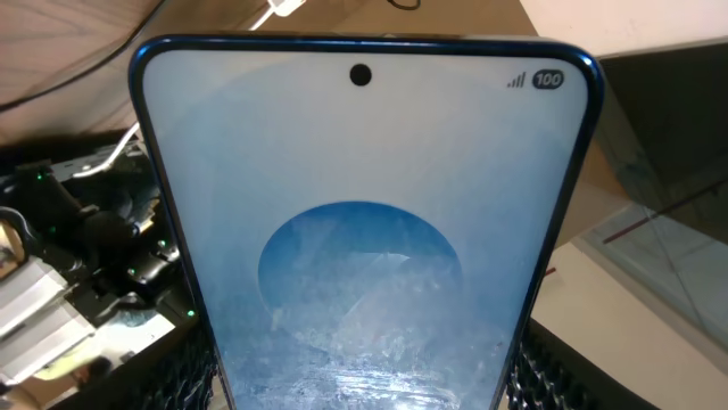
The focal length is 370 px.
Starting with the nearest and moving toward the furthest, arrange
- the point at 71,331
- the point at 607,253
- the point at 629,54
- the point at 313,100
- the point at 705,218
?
the point at 313,100
the point at 71,331
the point at 629,54
the point at 705,218
the point at 607,253

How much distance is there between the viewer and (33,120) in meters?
0.39

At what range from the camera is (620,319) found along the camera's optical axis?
2.21 m

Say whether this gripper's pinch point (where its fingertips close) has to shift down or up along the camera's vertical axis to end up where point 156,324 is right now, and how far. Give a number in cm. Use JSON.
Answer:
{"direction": "down", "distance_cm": 11.5}

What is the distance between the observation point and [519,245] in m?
0.07

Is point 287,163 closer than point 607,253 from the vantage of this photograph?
Yes

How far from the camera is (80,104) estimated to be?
42.7cm

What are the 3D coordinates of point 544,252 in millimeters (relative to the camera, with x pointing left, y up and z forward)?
(-35, -9, 72)

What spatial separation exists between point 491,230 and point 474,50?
3.3cm

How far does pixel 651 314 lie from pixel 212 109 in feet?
8.38

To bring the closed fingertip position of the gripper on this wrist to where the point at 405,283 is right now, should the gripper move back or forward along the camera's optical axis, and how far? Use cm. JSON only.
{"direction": "back", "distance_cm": 1.8}

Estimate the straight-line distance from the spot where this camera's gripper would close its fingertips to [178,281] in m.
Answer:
0.42

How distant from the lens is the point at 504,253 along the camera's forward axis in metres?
0.07

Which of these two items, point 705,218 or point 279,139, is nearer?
point 279,139

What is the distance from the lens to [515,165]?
0.207ft

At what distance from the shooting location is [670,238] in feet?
6.71

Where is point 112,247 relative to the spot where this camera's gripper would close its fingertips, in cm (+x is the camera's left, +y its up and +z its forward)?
(30.1, -1.6, 34.0)

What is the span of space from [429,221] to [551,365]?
39 mm

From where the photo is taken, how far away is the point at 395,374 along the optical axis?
3.59 inches

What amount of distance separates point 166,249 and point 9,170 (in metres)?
0.19

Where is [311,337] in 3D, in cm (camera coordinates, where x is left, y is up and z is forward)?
(1.3, -3.1, 8.6)

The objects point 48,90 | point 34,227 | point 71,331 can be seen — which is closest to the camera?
point 48,90

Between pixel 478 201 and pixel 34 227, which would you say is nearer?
pixel 478 201

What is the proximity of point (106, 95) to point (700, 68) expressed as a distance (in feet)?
2.85

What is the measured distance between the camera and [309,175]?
6.6cm

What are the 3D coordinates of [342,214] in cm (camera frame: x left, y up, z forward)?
(0.4, -0.2, 7.0)
